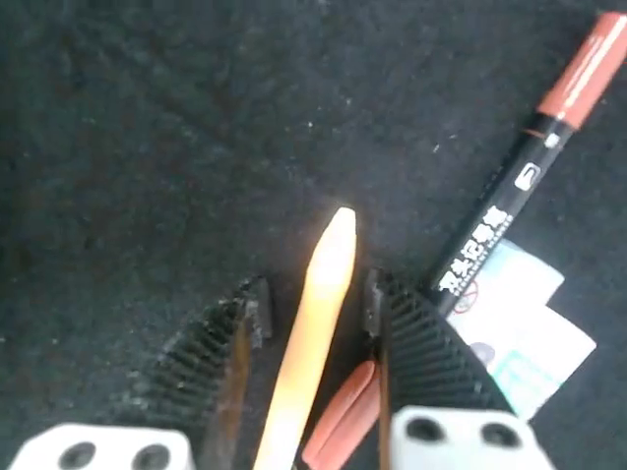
the black marker at pixel (510, 205) camera range = 124 mm
the orange pen at pixel (318, 305) range from camera = 130 mm
depth of the point at (182, 421) = 85 mm
distance camera to the point at (183, 59) = 112 mm
